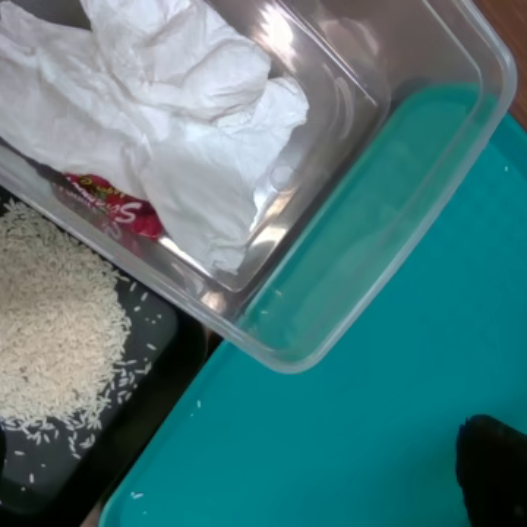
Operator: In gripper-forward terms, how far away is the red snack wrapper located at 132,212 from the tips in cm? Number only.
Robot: 17.1
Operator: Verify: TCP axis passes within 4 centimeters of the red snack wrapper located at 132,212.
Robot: No
